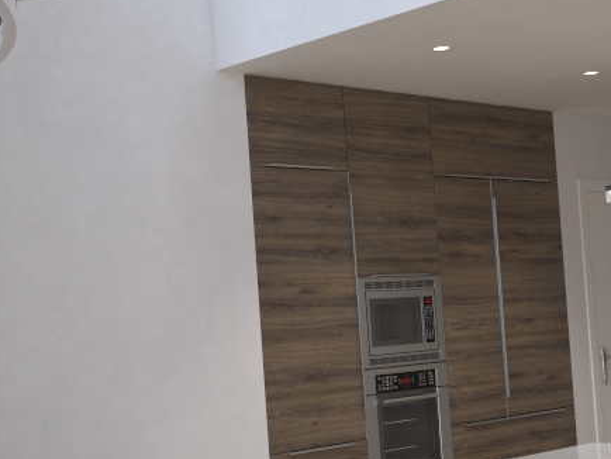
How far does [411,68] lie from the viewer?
556cm

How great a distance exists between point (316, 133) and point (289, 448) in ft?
4.69

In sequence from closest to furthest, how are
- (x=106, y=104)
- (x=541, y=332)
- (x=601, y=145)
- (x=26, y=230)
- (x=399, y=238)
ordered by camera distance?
(x=26, y=230) → (x=106, y=104) → (x=399, y=238) → (x=541, y=332) → (x=601, y=145)

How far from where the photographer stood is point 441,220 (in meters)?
6.24

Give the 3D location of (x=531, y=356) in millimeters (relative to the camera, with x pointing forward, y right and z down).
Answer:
(6626, 1211, 683)

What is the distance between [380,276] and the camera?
5883 millimetres

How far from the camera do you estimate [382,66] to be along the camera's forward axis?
5.49 meters

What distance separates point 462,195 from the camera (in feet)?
20.9

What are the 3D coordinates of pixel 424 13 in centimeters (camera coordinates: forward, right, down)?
(459, 44, -79)

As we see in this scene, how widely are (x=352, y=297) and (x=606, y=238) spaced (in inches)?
83.7

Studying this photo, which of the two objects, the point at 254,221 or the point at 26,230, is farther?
the point at 254,221

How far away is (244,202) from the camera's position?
17.6 ft

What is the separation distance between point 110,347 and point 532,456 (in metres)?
1.66

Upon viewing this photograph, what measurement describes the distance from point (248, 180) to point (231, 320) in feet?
2.01

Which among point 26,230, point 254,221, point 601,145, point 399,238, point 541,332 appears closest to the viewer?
point 26,230

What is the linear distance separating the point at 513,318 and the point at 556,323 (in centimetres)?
39

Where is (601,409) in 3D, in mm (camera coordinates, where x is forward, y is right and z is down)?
(7001, 1685, 1020)

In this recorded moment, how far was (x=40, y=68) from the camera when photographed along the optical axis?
4.77m

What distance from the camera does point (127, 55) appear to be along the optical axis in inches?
199

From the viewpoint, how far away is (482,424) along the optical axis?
20.6 ft

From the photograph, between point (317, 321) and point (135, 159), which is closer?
point (135, 159)

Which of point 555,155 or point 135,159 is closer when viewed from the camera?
point 135,159

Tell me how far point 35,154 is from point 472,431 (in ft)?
8.93
